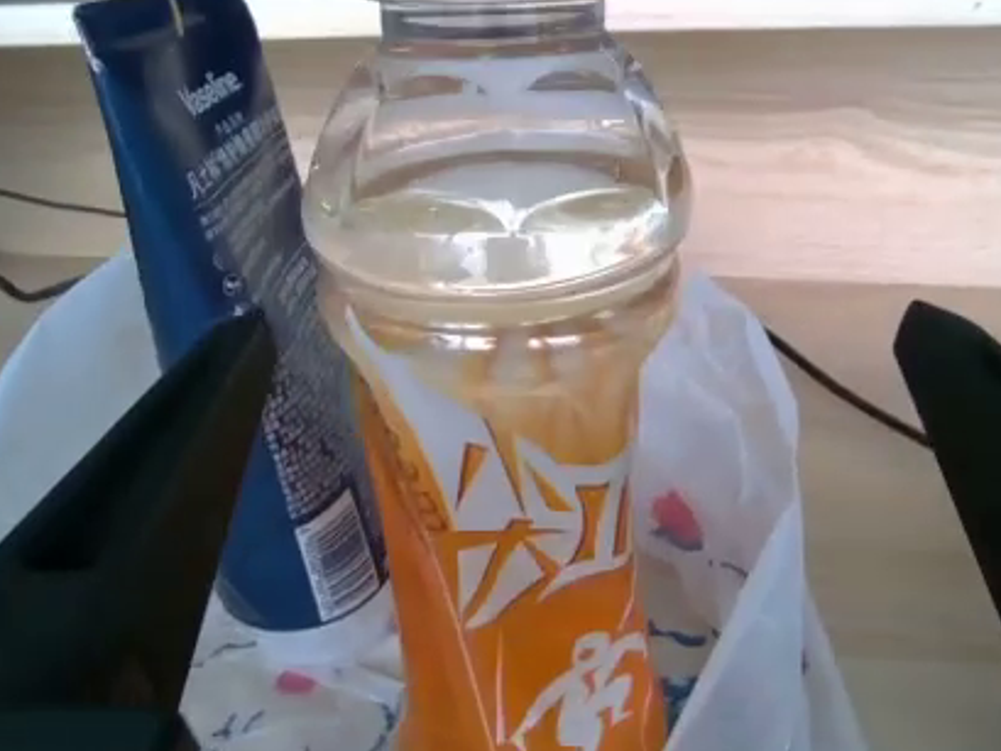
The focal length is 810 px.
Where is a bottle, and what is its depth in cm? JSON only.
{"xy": [500, 189], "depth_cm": 11.1}
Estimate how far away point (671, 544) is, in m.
0.29
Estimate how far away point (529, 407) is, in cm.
12.0
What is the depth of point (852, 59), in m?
0.42
